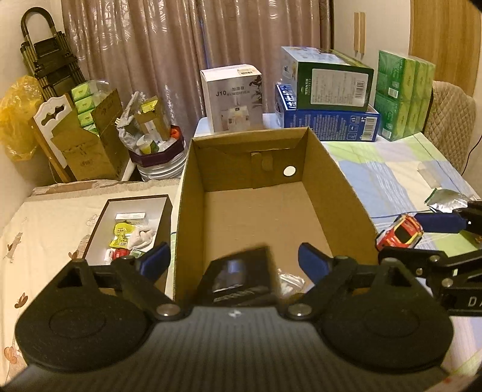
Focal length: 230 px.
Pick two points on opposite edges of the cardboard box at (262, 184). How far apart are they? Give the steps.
True size: about 22.3 cm
Edge pixels: (255, 131), (275, 265)
Apparent size = sqrt((275 - 255)^2 + (265 - 131)^2) = 135 px
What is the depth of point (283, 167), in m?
0.424
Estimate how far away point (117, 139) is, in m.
1.057
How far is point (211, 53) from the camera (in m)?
1.245
